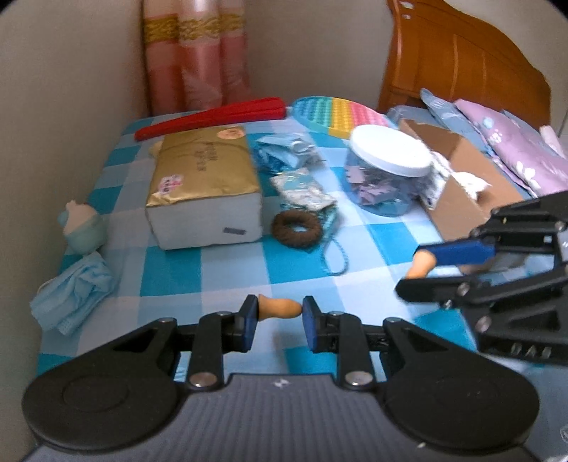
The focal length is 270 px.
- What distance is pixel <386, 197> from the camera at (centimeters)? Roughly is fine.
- 27 cm.
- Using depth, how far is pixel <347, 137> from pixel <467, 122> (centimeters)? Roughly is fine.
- 80 cm.
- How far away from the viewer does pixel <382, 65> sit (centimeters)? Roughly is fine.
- 102 cm.
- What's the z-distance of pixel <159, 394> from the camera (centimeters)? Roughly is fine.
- 5 cm.
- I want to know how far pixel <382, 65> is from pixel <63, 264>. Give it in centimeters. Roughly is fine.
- 138 cm.
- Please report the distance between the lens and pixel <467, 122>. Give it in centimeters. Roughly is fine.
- 80 cm.
